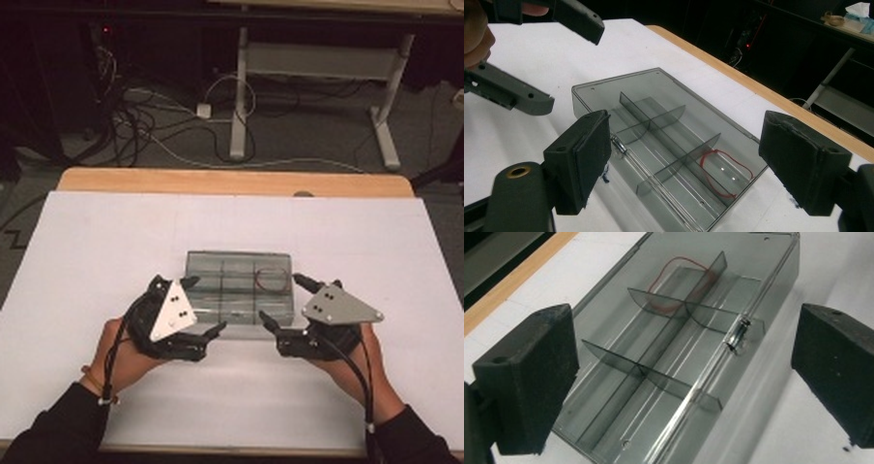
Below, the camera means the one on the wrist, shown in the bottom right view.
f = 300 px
[request] Farther one, the box at (681, 363) or the small shiny metal catch at (737, 334)?
[reply] the box
[request] Estimate how far the small shiny metal catch at (737, 334) lies from the box at (681, 363) in the physical scene.
[reply] 6.6 centimeters
[request] How far from the camera would you say the point at (696, 384) is?
[reply] 14.6 centimeters
[request] the depth at the point at (683, 320)?
[reply] 22.6 centimeters
